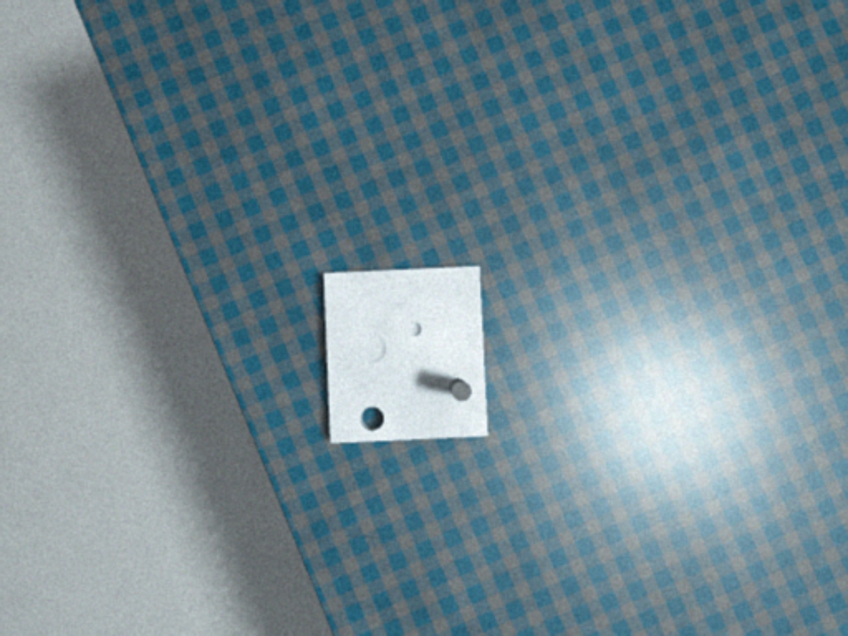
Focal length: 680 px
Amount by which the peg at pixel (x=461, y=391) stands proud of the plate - 0.06 metres
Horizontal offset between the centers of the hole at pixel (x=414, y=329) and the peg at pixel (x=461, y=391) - 0.06 metres
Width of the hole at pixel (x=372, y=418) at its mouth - 0.02 metres
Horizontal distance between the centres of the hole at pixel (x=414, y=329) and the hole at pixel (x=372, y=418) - 0.08 metres
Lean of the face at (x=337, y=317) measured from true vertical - 90 degrees
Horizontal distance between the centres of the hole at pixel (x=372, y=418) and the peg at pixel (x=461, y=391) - 0.08 metres
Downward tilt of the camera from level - 87 degrees
